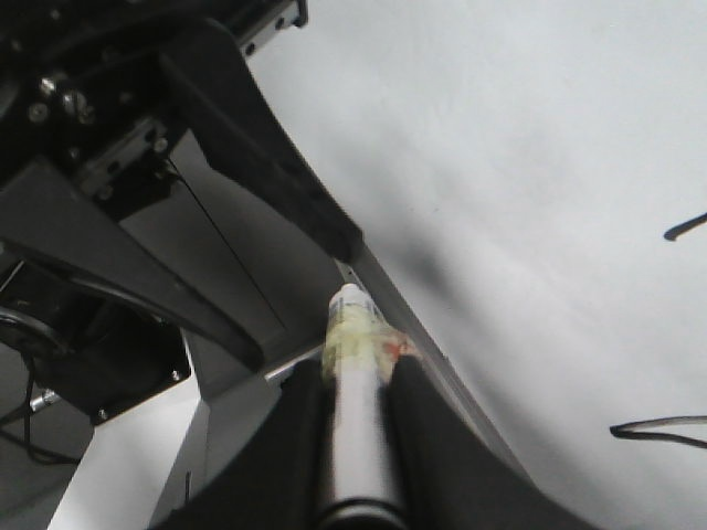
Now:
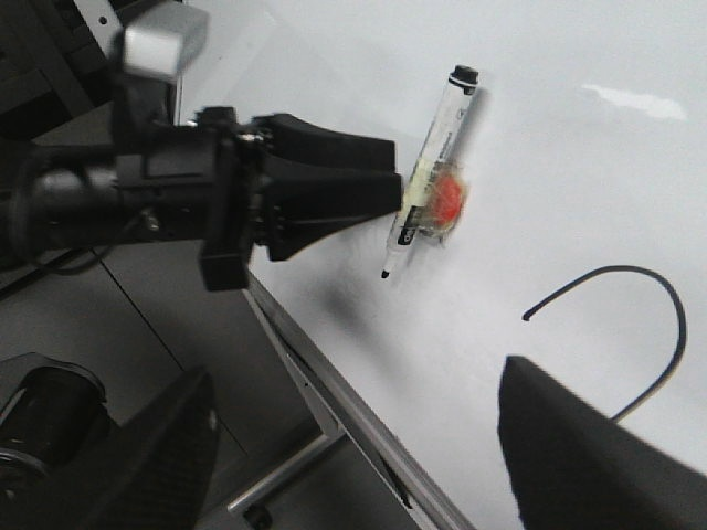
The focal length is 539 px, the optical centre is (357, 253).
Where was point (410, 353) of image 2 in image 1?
[478, 262]
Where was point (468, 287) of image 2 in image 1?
[582, 183]
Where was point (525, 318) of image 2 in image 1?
[668, 238]
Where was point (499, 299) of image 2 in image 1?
[630, 205]
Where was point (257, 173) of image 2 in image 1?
moved
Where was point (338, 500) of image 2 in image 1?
hidden
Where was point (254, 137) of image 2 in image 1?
moved
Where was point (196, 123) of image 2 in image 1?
moved
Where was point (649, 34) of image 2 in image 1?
out of view
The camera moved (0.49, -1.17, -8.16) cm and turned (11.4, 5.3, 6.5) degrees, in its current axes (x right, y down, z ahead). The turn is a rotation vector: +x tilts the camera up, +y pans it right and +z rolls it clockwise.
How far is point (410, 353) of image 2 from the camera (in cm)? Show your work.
Same point in image 1: (478, 262)
Lens distortion: small
With the camera's turn undone = (478, 262) rotated by (-11.4, -5.3, -6.5) degrees = (435, 359)
Parallax in x = 435 - 410 = 25 px
Pixels from centre = 435 - 357 = 78 px
Depth = (focal length * move right - pixels from centre * move ahead) / parallax = (539 * 0.49 - 78 * (-8.16)) / 25 = (264.11 - (-636.48)) / 25 = 900.59 / 25 = 36.0 cm
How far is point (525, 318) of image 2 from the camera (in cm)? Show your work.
Same point in image 1: (668, 238)
Lens distortion: small
With the camera's turn undone = (668, 238) rotated by (-11.4, -5.3, -6.5) degrees = (609, 313)
Parallax in x = 609 - 525 = 84 px
Pixels from centre = 609 - 357 = 252 px
Depth = (focal length * move right - pixels from centre * move ahead) / parallax = (539 * 0.49 - 252 * (-8.16)) / 84 = (264.11 - (-2056.32)) / 84 = 2320.43 / 84 = 27.6 cm
